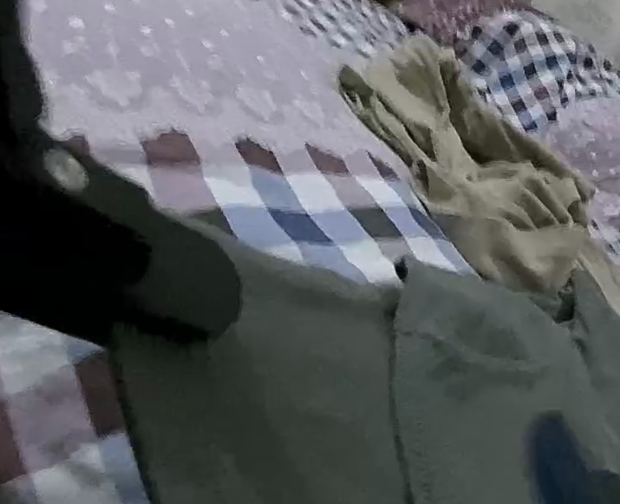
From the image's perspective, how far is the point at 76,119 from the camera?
20.2 centimetres

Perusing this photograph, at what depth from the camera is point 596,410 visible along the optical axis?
0.224 metres

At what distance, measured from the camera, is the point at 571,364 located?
9.41 inches

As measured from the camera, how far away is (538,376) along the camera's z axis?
0.213m

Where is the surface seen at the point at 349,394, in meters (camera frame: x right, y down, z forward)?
(0.011, 0.042, 0.153)

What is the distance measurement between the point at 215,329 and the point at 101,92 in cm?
17.4

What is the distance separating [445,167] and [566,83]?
0.614 m

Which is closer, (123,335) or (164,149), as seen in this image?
(123,335)

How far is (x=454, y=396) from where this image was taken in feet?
0.581

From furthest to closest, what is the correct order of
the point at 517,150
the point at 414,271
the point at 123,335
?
the point at 517,150, the point at 414,271, the point at 123,335

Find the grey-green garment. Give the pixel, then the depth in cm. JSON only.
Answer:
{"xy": [347, 465], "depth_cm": 13.6}

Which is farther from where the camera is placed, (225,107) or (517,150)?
(517,150)

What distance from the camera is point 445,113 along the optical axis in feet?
1.504

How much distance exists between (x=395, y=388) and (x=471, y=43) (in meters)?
0.876

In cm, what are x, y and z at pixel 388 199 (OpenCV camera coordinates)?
(4.2, -2.9, 28.6)

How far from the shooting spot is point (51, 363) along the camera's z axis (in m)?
0.142

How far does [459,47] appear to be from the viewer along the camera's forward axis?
2.934ft

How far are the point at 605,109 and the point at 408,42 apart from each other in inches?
21.36
